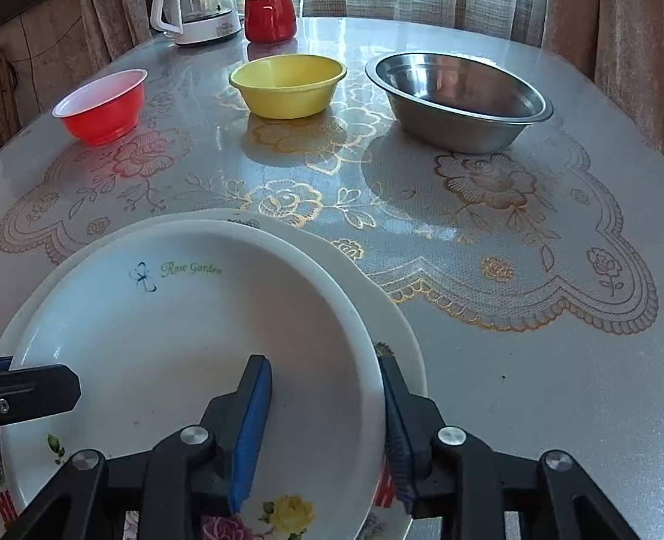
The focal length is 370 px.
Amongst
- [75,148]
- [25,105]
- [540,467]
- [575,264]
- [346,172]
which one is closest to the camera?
[540,467]

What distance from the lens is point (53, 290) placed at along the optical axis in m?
0.13

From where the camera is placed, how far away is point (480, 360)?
17.3 centimetres

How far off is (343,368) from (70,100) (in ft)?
1.42

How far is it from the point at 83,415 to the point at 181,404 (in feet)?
0.15

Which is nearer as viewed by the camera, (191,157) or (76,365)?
(76,365)

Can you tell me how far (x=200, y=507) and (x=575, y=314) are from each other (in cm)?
21.8

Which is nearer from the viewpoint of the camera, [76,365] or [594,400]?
[76,365]

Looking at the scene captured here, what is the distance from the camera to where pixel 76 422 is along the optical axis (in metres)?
0.12

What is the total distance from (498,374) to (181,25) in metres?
0.70

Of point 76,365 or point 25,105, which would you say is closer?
point 76,365

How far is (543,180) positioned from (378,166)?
150mm

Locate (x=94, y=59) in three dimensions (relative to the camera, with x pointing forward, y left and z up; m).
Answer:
(0.989, 0.877, 0.785)

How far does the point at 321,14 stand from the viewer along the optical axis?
0.92 m

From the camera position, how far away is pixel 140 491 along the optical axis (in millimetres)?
63

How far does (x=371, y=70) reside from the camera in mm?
294

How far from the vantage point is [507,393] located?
0.527 feet

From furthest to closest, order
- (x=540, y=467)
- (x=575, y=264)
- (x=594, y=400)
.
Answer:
1. (x=575, y=264)
2. (x=594, y=400)
3. (x=540, y=467)

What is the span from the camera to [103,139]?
0.32 metres

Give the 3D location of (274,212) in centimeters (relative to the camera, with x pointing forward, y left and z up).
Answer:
(24.4, 3.9, 3.9)

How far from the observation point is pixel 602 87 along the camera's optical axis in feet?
2.19

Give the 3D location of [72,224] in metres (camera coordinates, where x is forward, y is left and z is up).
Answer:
(0.242, 0.209, 0.036)

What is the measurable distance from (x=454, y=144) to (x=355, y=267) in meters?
0.19
